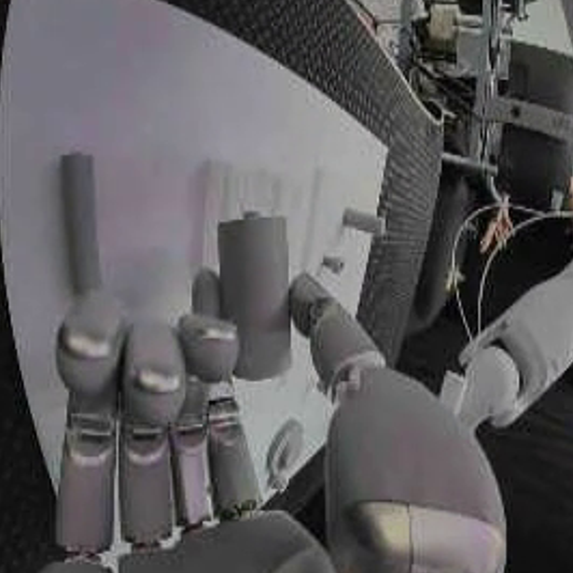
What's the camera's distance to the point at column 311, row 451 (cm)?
40.3 cm.

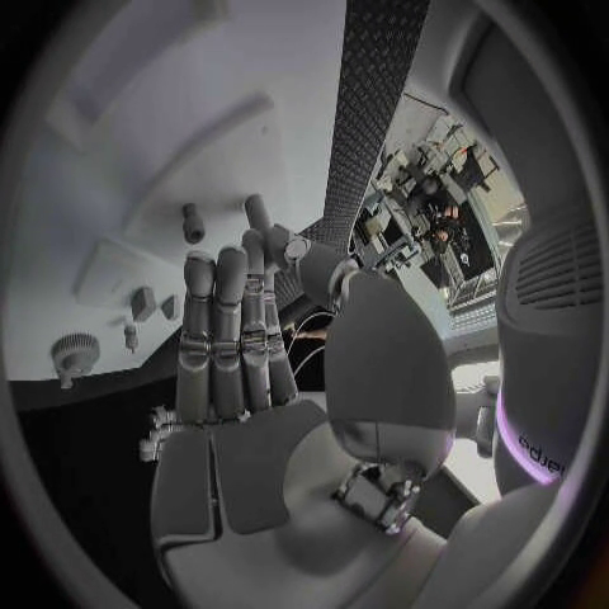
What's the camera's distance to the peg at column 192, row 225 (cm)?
8.6 cm.

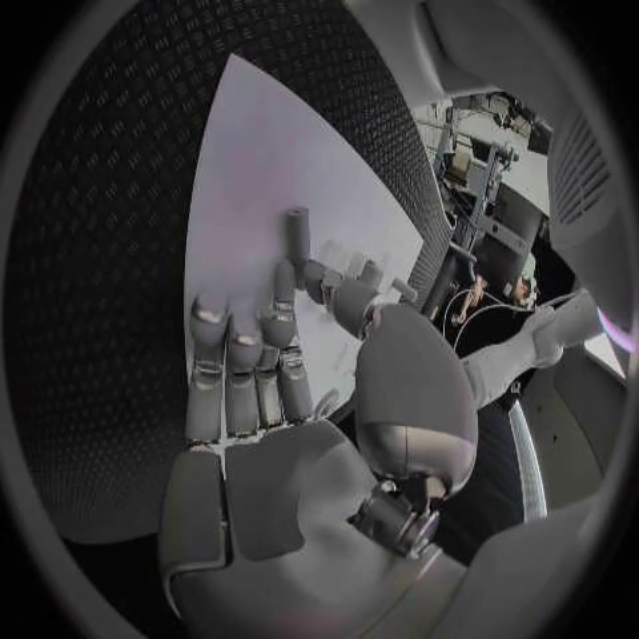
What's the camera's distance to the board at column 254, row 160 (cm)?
8.3 cm.

